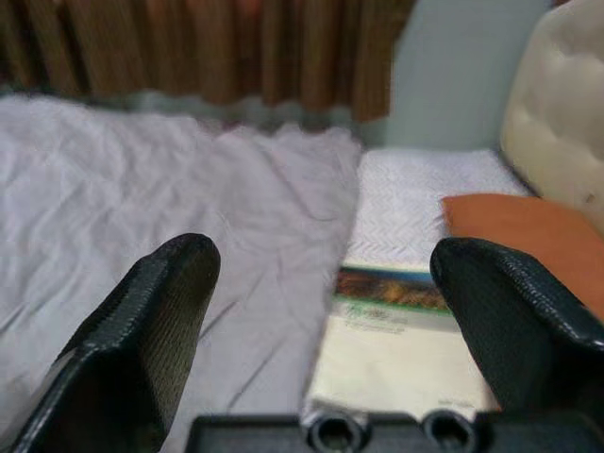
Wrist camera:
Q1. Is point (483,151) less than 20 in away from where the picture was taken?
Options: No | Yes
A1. No

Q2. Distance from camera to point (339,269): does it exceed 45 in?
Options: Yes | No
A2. No

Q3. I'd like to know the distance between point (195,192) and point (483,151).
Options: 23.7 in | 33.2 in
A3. 33.2 in

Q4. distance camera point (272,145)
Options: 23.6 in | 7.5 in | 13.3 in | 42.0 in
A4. 42.0 in

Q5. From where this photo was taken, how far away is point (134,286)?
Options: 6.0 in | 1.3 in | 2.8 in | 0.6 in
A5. 2.8 in

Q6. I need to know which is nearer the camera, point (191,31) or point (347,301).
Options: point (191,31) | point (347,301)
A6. point (347,301)

